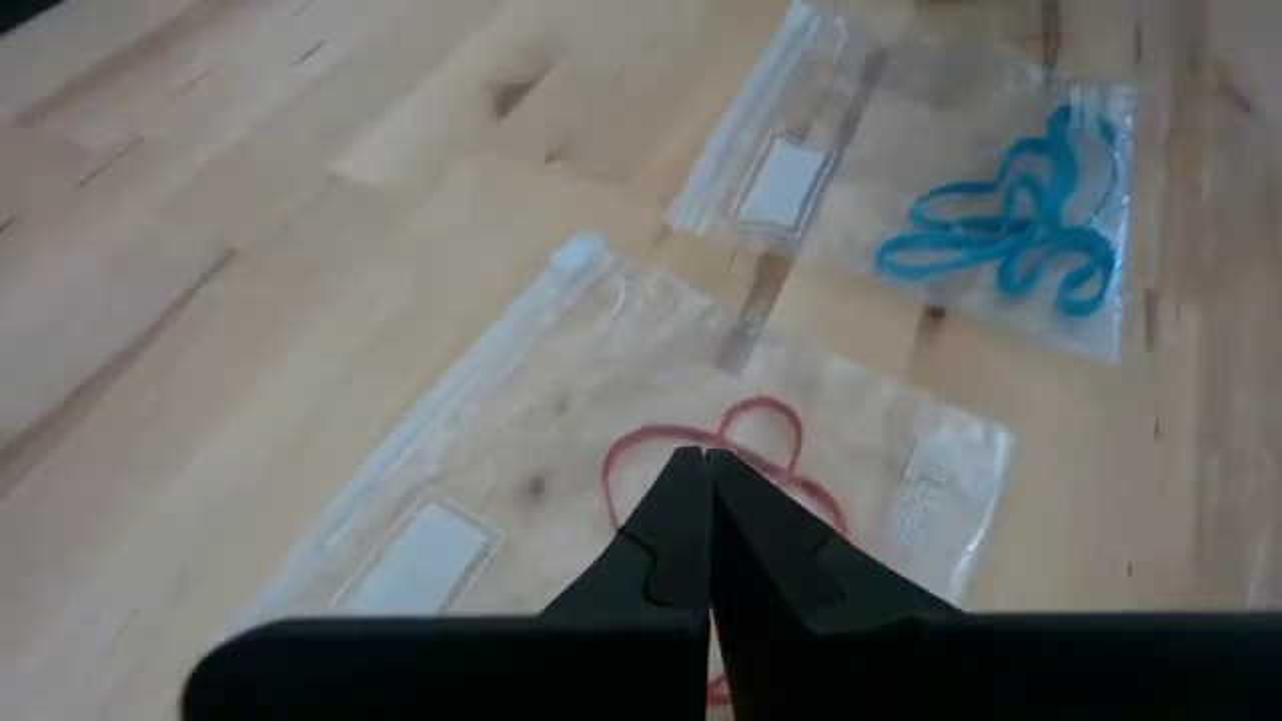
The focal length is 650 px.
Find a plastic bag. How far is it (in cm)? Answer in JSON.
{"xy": [914, 161], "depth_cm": 26.0}
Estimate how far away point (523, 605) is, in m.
0.17
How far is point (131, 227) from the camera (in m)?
0.23
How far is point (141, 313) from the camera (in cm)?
20.7
